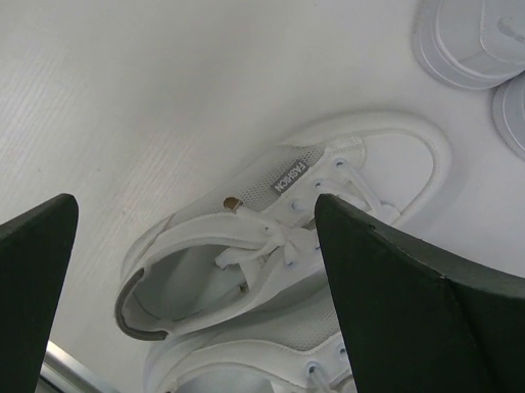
Were the photo printed and hung upside down on a wall, which of the shoe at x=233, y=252 or the sneaker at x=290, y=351 would be seen nearer the ceiling?
Answer: the sneaker
To back off from the sneaker, should the gripper head right or left in the camera's view?
Answer: left
